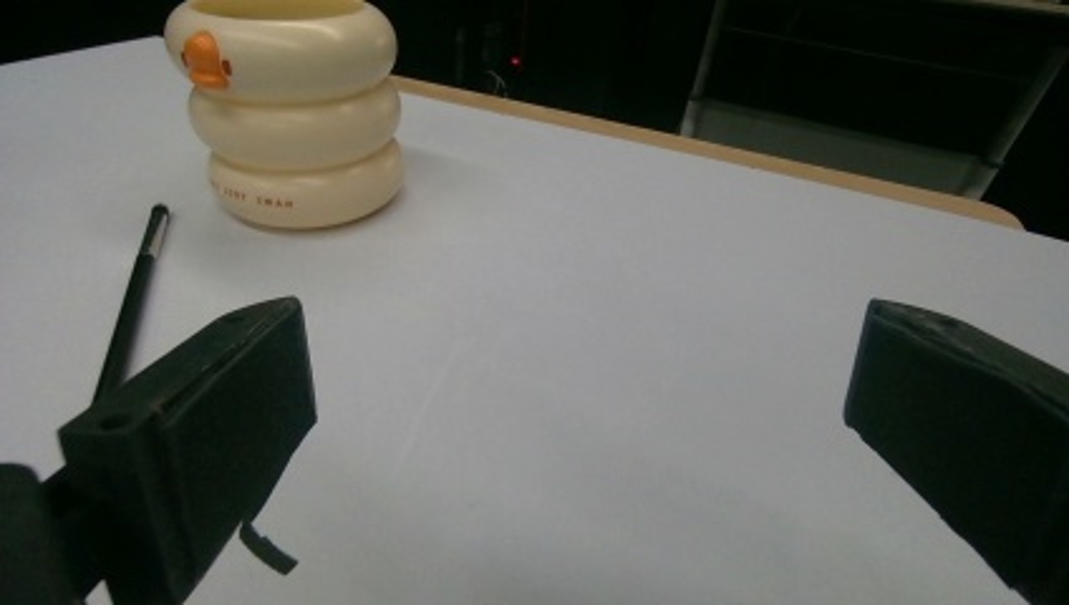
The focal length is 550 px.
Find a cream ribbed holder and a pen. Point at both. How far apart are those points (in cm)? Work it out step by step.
Cream ribbed holder: pixel (283, 61), depth ≈ 22.8 cm
Pen: pixel (112, 371), depth ≈ 19.4 cm
Difference in the image plane ≈ 13.4 cm
Depth difference = 22.8 − 19.4 = 3.4 cm
Distance = √(difference in the image plane² + depth difference²) = √(13.4² + 3.4²) = 13.8 cm
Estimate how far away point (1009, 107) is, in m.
1.303
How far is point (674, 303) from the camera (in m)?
0.258
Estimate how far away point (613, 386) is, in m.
0.211
